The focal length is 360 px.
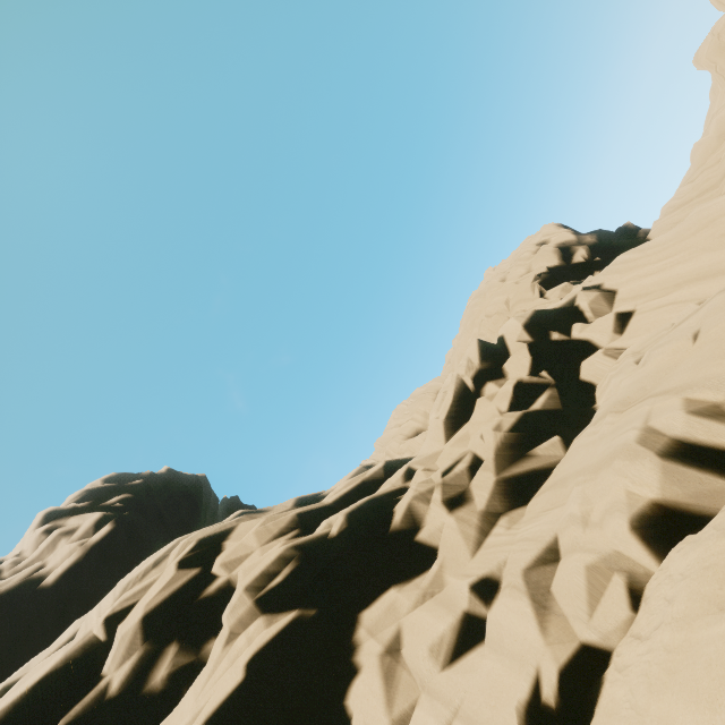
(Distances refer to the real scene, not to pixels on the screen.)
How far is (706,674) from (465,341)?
22.6 meters

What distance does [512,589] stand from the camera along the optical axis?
23.2 ft

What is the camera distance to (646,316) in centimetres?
1223

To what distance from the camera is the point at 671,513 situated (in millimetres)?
6242

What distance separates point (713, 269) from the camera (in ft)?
37.4

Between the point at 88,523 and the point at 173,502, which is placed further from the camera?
the point at 173,502

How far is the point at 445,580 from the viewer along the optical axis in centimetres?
852

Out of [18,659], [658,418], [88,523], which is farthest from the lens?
[88,523]

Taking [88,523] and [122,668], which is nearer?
[122,668]

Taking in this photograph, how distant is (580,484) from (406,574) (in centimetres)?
479

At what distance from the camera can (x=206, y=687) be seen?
8578 mm

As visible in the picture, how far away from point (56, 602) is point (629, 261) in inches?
1482

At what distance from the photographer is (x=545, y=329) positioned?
14008mm

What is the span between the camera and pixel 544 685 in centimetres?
559

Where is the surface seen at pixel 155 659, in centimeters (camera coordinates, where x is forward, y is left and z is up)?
(1005, 573, -824)

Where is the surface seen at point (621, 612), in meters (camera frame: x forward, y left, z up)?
(5.86, -4.18, -4.03)

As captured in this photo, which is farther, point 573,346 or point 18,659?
point 18,659

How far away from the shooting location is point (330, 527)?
35.3ft

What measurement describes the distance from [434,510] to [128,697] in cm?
953

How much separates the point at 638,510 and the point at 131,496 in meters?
42.4

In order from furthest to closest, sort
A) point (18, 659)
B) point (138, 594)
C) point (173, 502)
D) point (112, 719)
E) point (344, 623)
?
point (173, 502)
point (18, 659)
point (138, 594)
point (112, 719)
point (344, 623)

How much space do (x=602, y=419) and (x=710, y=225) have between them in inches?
350

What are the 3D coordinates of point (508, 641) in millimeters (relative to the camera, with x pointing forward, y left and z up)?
(6594, -2648, -5079)
